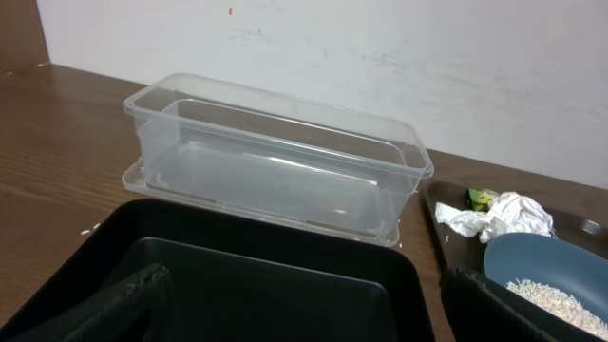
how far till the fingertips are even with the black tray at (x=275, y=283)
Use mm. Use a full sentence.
Looking down the gripper's axis, the fingertips are behind the black tray at (x=275, y=283) by 136 millimeters.
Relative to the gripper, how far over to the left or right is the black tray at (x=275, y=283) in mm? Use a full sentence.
The side-to-side move that centers the gripper on the black tray at (x=275, y=283) is 27 millimeters left.
